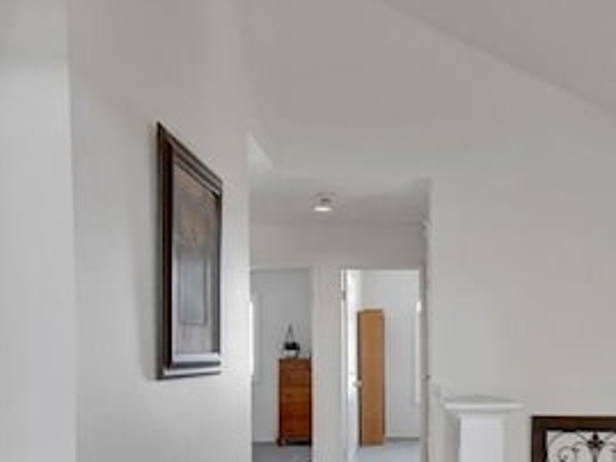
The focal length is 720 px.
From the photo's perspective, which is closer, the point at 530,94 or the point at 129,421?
the point at 129,421

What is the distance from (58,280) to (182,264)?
2.45 ft

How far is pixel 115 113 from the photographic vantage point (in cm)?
220

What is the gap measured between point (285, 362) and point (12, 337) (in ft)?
21.4

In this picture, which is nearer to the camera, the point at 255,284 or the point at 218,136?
the point at 218,136

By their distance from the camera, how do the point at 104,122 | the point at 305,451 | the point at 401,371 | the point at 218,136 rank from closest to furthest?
the point at 104,122 → the point at 218,136 → the point at 305,451 → the point at 401,371

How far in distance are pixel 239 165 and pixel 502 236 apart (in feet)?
5.85

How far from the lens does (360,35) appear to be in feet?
15.2

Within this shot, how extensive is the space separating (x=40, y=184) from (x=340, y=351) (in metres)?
4.33

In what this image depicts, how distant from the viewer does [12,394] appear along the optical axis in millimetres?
1865

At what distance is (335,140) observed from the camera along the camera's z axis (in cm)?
459

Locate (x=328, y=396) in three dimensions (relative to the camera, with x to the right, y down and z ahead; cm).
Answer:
(18, 138, 588)

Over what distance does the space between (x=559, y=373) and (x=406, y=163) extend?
165cm

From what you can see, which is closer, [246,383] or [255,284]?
[246,383]

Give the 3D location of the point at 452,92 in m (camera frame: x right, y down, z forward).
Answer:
(0.92, -0.86, 4.58)

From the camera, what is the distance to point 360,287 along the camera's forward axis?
8978 millimetres

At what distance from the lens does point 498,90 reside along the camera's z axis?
455 centimetres

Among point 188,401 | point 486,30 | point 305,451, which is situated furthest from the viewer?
point 305,451

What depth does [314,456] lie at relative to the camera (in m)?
5.93

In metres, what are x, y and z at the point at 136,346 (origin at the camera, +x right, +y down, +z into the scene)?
(-0.51, 0.36, 2.25)

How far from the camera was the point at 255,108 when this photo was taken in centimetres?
405

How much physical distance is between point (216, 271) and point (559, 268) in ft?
7.74

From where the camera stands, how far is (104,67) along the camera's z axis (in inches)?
84.4
